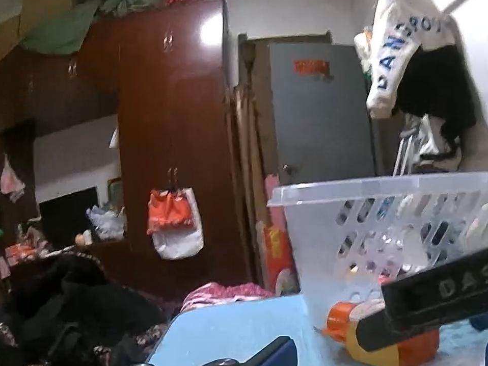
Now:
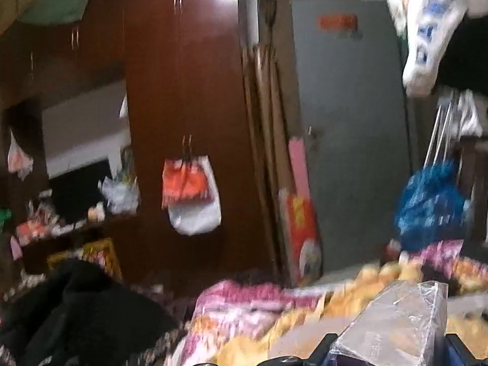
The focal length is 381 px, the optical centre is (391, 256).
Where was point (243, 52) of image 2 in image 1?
[225, 92]
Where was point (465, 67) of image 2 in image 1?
[421, 93]
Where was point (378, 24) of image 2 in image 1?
[347, 69]
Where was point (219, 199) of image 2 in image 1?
[201, 227]
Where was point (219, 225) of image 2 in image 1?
[201, 251]
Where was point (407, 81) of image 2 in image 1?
[370, 106]
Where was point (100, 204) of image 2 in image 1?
[88, 231]
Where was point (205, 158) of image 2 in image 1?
[188, 189]
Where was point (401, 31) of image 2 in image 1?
[366, 69]
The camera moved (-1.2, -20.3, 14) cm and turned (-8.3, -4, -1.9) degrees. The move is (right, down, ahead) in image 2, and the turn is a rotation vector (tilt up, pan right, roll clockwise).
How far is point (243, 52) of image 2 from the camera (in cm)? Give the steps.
Same point in image 1: (225, 92)
Lens distortion: too large to triangulate
Estimated depth ≈ 190.6 cm
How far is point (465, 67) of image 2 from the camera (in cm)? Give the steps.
Same point in image 1: (421, 93)
Lens distortion: too large to triangulate
Estimated depth ≈ 110.5 cm
